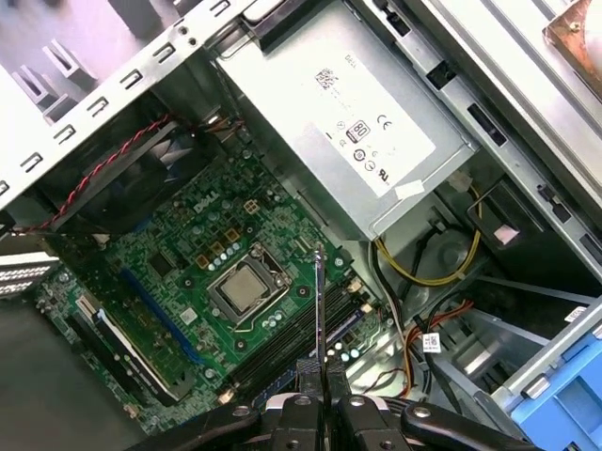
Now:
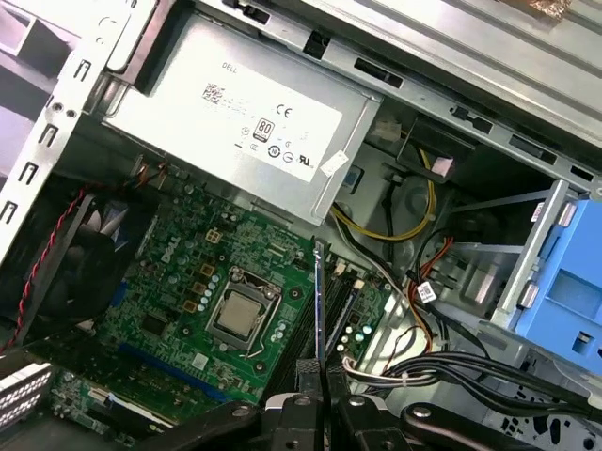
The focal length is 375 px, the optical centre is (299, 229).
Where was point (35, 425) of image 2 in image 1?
[15, 308]
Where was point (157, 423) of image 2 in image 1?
[132, 356]
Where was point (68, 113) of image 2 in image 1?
[190, 40]
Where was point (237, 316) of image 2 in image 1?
[241, 289]
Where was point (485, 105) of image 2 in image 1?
[573, 196]
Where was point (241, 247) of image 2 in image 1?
[271, 228]
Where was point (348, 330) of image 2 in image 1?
[337, 346]
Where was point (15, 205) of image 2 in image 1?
[106, 102]
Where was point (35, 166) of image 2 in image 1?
[140, 75]
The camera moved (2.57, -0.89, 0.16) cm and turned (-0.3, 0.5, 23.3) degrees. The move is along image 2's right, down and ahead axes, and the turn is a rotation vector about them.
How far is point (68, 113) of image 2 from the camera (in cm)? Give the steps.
Same point in image 1: (190, 40)
Lens distortion: small
Corrected for the turn = (190, 40) rotated by (0.3, -0.5, -23.3) degrees = (120, 97)
Parallax in x = 120 - 68 = 52 px
Pixels from centre = 120 - 299 = -179 px
Depth = (focal length * move right - pixels from centre * move ahead) / parallax = (375 * 2.57 - (-179) * 0.16) / 52 = (963.75 - (-28.64)) / 52 = 992.39 / 52 = 19.1 cm
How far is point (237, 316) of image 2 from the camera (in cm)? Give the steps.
Same point in image 1: (241, 289)
Lens distortion: small
Corrected for the turn = (241, 289) rotated by (0.3, -0.5, -23.3) degrees = (266, 306)
Parallax in x = 266 - 237 = 29 px
Pixels from centre = 266 - 299 = -33 px
Depth = (focal length * move right - pixels from centre * move ahead) / parallax = (375 * 2.57 - (-33) * 0.16) / 29 = (963.75 - (-5.28)) / 29 = 969.03 / 29 = 33.4 cm
